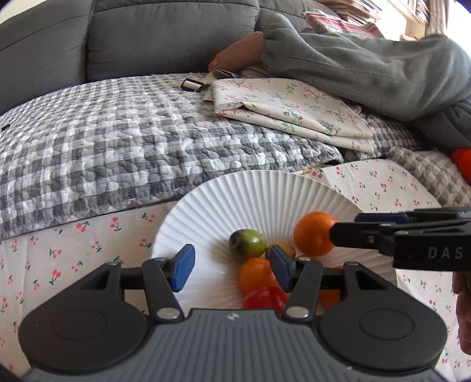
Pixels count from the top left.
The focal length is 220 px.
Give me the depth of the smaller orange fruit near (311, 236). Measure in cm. 17.7 centimetres
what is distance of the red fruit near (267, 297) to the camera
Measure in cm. 13.0 centimetres
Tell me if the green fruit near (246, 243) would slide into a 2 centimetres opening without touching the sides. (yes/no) No
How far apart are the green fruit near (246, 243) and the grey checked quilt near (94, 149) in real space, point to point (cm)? 21.1 centimetres
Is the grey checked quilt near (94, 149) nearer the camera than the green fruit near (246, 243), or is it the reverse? The green fruit
